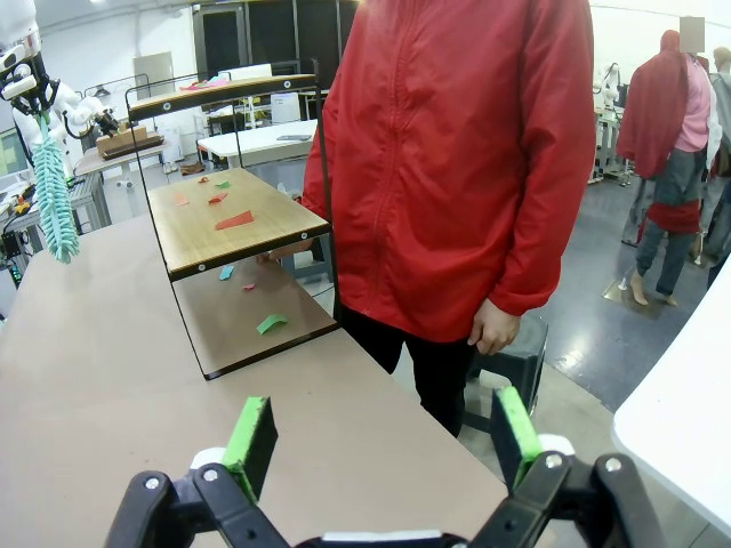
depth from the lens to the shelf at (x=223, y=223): 52.8 cm.
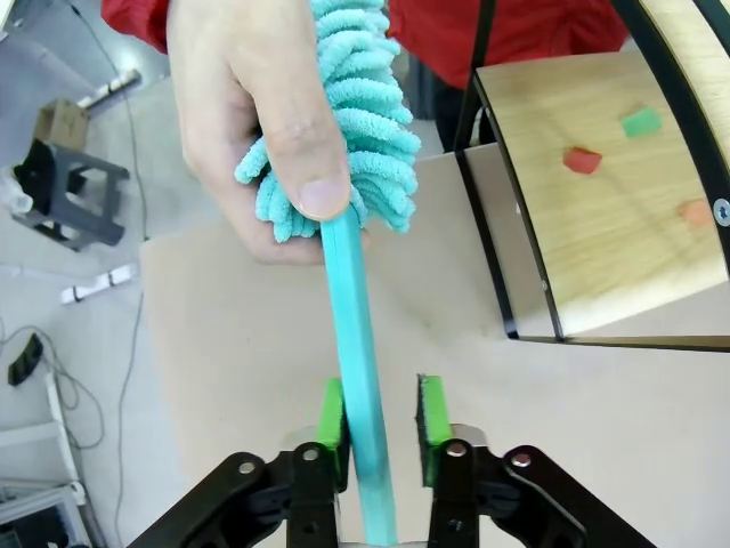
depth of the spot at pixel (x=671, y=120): 24.5 cm.
